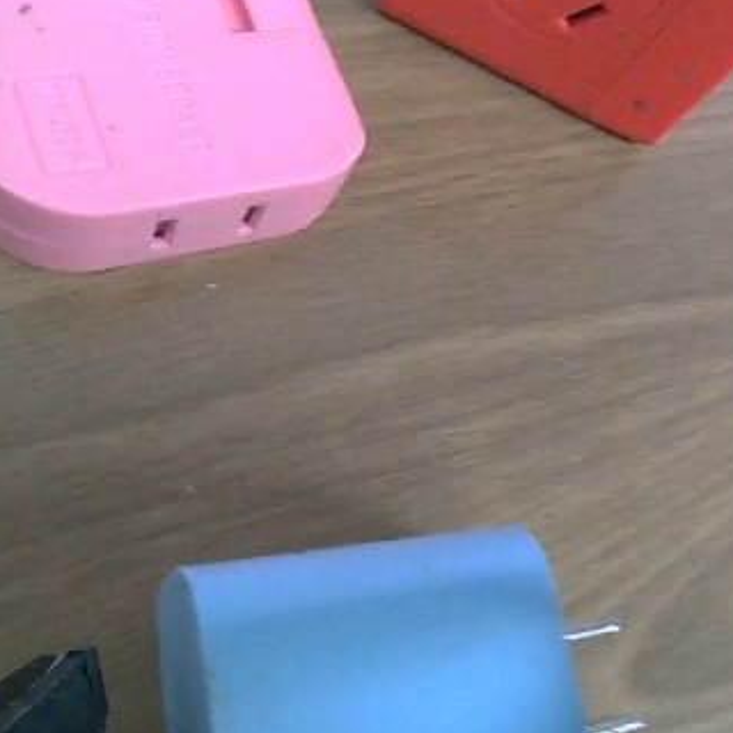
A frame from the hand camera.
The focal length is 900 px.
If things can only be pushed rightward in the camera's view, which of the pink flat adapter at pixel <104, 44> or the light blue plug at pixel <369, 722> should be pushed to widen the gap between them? the light blue plug
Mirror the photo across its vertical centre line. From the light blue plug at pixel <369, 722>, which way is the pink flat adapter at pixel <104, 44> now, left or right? right
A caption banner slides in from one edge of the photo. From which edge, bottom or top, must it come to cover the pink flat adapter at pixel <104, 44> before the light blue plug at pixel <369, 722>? top
